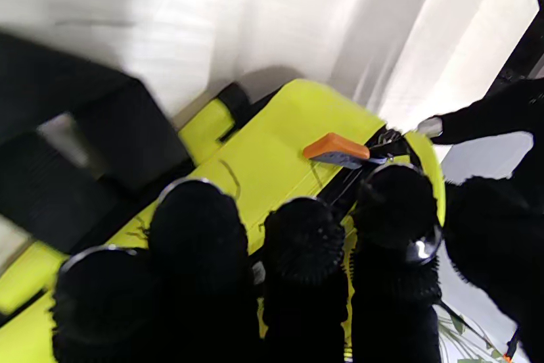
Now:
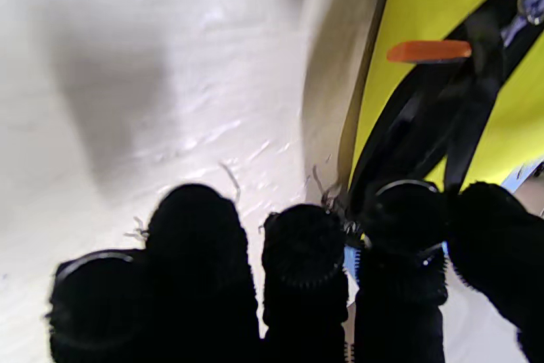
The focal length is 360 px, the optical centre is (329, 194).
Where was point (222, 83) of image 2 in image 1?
out of view
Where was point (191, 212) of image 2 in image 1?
on the gripper
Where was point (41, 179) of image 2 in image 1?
out of view
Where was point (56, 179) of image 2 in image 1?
out of view
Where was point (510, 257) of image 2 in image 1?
on the gripper
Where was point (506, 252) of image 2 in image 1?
on the gripper
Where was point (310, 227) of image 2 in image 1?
on the gripper
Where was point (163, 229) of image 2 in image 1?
on the gripper
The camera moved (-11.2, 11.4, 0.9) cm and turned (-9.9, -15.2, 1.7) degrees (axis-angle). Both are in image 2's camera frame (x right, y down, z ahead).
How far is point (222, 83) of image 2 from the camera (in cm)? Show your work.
Same point in image 1: out of view, so can't triangulate
Depth ~ 12.7 cm
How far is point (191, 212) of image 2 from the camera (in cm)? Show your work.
Same point in image 1: it moves with the camera, so can't triangulate
Depth ~ 7.1 cm
